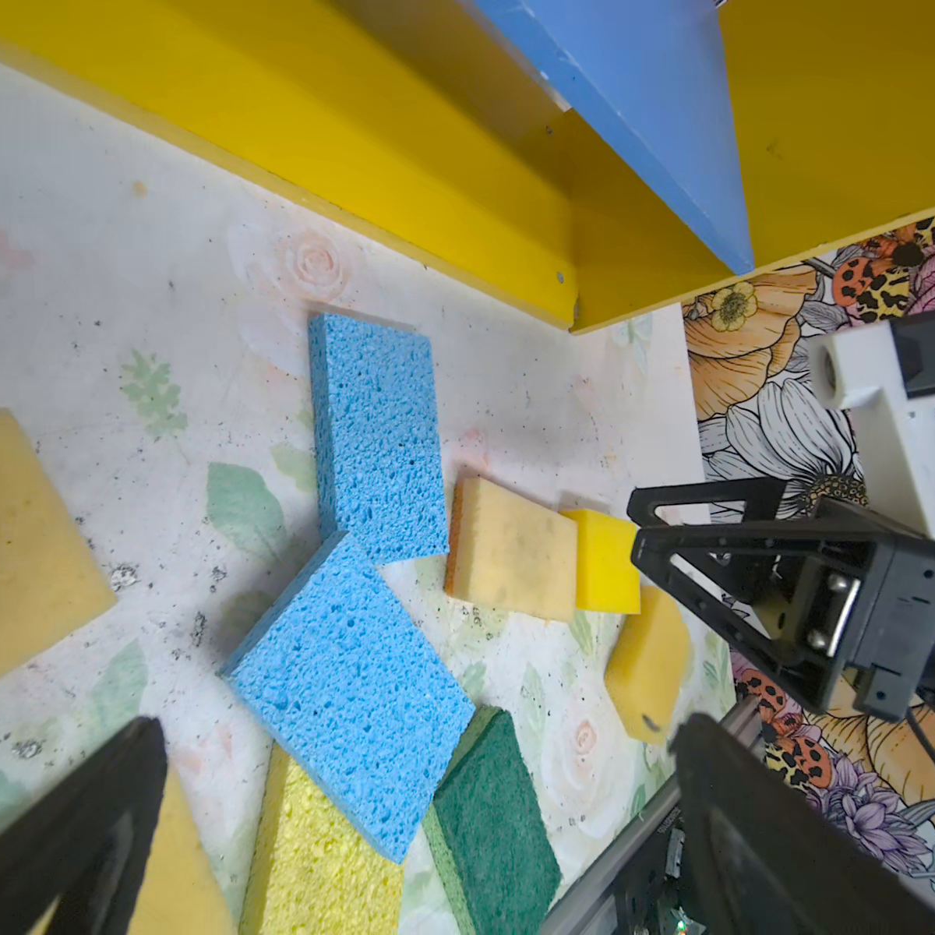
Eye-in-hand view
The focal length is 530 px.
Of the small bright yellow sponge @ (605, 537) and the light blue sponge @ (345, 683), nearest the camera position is the light blue sponge.
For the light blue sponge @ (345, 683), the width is 8 cm.
